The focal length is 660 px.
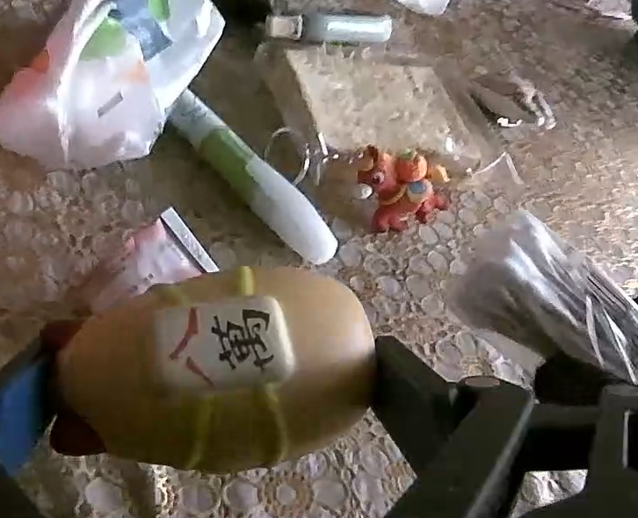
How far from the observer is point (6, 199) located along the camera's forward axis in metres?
0.249

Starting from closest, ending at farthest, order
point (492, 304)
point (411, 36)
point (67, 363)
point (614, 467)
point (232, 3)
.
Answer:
point (614, 467) → point (67, 363) → point (492, 304) → point (232, 3) → point (411, 36)

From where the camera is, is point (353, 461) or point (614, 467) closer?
point (614, 467)

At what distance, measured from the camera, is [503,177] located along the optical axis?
0.391 m

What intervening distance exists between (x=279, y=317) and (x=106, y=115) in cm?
16.0

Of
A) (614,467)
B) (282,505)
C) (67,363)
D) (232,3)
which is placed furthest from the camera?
(232,3)

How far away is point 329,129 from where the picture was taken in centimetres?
31.7

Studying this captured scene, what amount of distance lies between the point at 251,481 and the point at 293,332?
111 millimetres

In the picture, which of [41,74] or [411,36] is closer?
[41,74]

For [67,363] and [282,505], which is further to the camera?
[282,505]

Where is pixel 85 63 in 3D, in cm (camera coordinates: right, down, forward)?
(-9.4, -7.9, 24.7)

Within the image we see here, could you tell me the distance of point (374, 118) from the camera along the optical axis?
33.8 centimetres

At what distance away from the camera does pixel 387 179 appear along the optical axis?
30.5 centimetres

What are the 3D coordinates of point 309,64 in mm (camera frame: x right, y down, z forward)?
(-4, -105, 346)

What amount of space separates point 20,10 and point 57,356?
279mm

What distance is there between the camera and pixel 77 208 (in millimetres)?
261

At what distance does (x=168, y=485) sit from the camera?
0.207 meters

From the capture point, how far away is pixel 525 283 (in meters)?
0.181

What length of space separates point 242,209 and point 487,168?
0.169 m

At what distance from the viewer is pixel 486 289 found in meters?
0.185

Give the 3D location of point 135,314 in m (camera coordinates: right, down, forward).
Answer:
(-0.036, 0.012, 0.128)

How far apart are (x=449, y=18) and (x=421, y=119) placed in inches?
7.80
